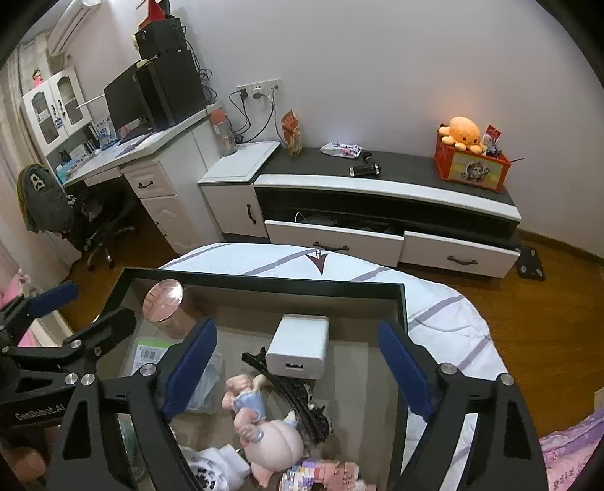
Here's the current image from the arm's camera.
- checking depth order, the surface at 242,202 or the surface at 264,434 nearer the camera?
- the surface at 264,434
- Find the white charger. Give the pixel, then the depth in inches.
- 298,345, 6.0 in
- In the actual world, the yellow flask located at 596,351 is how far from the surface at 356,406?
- This image doesn't seem to have a yellow flask in it.
